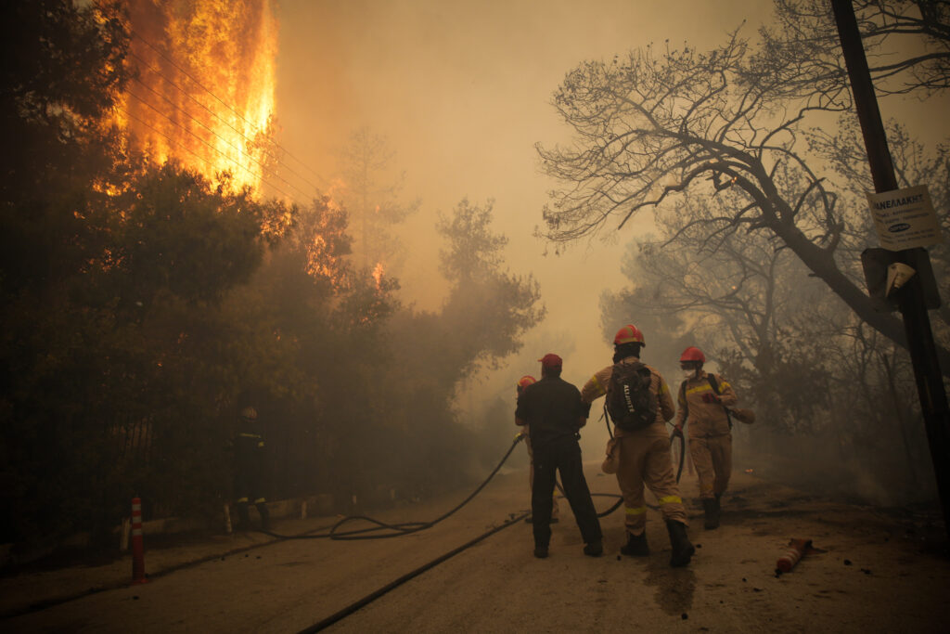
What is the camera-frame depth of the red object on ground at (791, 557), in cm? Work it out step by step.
Edge pixels: (805, 538), (777, 575)
Real size across the view ≈ 39.7 cm
Size in the image = √((805 − 777)² + (575 − 538)²) = 46 px
Focal length ≈ 470 px
Depth = focal length × real size ÷ size in the image = 470 × 39.7 ÷ 46 = 405.6 cm
